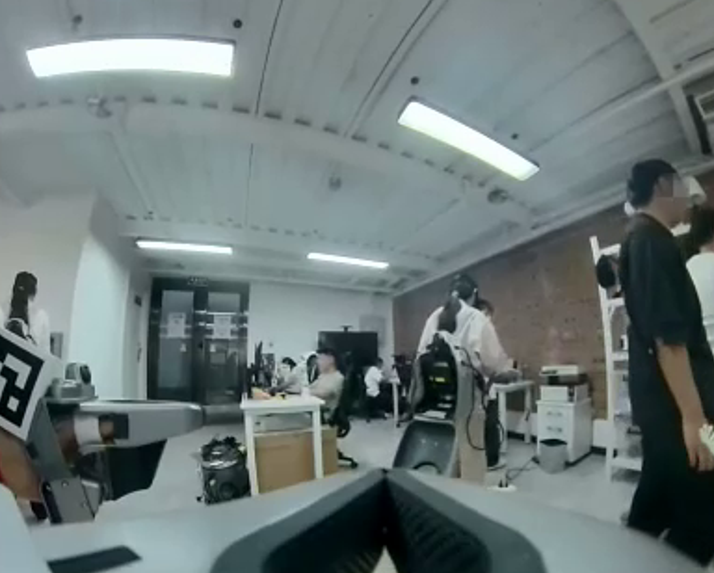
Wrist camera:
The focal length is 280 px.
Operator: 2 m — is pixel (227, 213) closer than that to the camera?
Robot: No.
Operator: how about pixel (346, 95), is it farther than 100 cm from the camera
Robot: Yes.
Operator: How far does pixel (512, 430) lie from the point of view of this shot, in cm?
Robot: 289.8 cm.
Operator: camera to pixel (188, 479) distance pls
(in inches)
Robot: 81.8 in.
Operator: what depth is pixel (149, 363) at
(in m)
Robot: 4.417 m.
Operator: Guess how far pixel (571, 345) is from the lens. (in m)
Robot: 2.503 m.
